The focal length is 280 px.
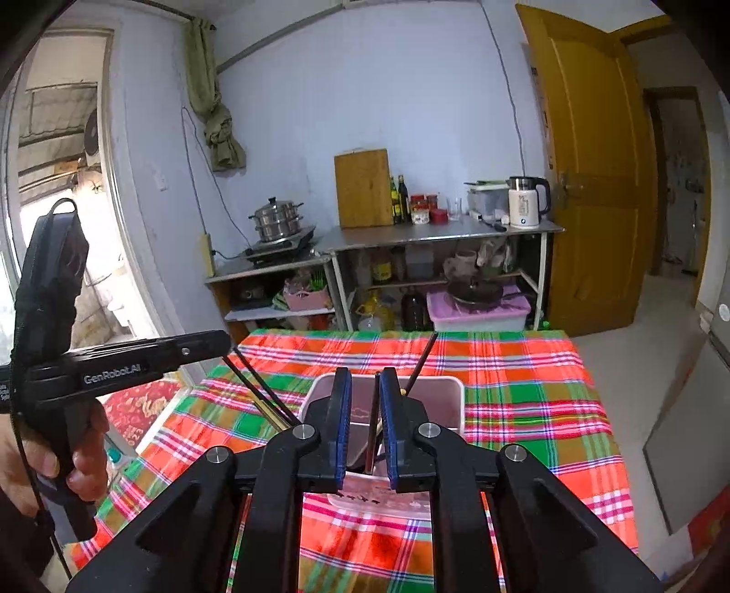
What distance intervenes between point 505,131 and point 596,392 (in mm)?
1551

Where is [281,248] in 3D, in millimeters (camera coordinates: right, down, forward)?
(-394, -280, 1308)

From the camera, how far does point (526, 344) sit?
0.48 m

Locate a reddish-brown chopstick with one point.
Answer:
(374, 424)

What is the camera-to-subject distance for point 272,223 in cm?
137.6

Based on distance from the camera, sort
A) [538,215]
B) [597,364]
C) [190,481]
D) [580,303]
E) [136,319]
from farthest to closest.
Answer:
[136,319] → [580,303] → [597,364] → [538,215] → [190,481]

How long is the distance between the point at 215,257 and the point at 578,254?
2.04 m

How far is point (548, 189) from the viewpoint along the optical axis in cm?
98.0

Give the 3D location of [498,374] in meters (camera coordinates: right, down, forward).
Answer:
(0.225, 0.114, 0.416)

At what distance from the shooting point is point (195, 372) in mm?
1338

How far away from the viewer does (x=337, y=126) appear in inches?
55.06

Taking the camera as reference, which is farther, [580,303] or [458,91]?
[580,303]

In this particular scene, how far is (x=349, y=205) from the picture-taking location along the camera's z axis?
157.0cm

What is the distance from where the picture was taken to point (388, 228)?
1448 mm

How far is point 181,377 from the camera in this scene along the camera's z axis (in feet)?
4.42

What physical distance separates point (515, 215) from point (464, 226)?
0.873 ft

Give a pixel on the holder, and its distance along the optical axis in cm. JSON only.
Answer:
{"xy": [449, 405], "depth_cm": 25.9}

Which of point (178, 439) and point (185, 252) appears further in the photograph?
point (185, 252)

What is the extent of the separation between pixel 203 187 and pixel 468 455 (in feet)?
5.64
